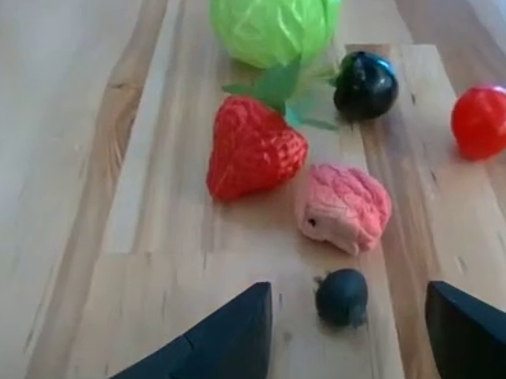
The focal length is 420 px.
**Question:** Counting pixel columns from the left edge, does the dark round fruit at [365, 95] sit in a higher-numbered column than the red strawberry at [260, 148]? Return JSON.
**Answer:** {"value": "yes"}

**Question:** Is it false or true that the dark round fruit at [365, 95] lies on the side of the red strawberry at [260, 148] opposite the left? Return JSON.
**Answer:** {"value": "true"}

